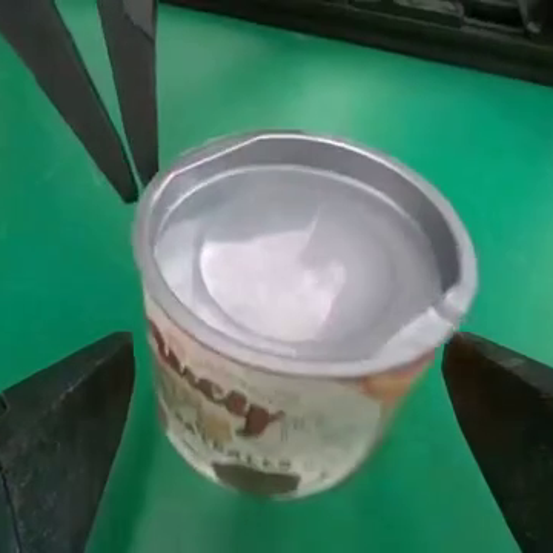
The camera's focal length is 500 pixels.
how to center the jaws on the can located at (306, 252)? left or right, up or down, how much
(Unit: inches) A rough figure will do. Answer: right by 0; up by 1
